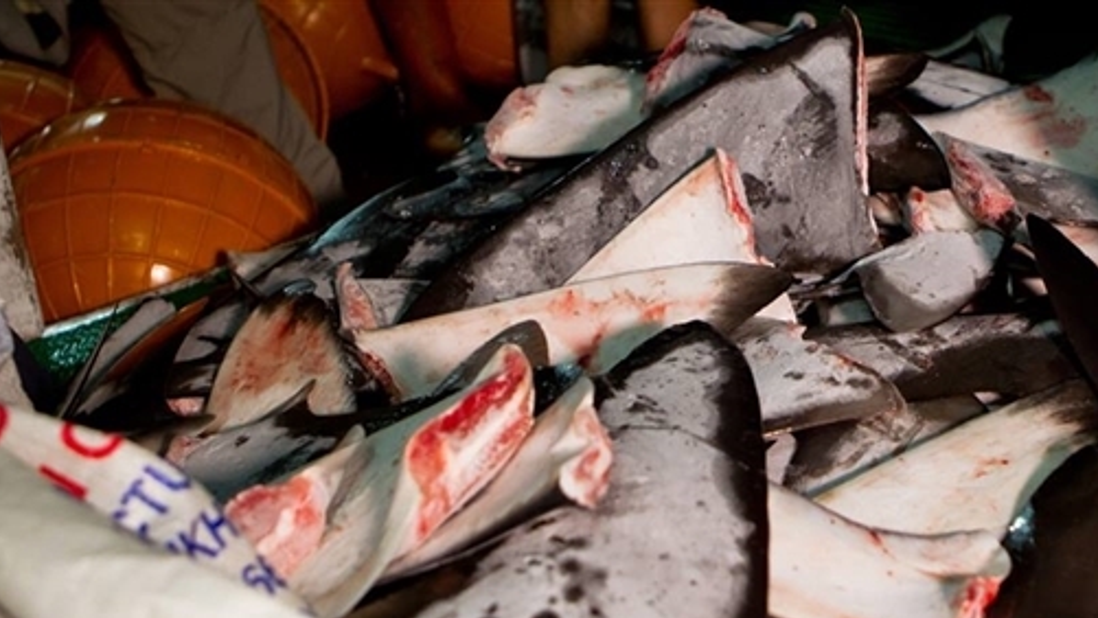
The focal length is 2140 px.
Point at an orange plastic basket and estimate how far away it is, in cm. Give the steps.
Location: (147, 200)
Endpoints: (23, 220), (296, 176)
Apparent size = √((296 − 23)² + (220 − 176)²) = 277 px
Physical size ≈ 38.0 cm
Distance from the camera = focal length × physical size ÷ apparent size = 2140 × 38.0 ÷ 277 = 293.6 cm
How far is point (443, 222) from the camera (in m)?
2.49
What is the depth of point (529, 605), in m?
1.75
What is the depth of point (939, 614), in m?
1.85
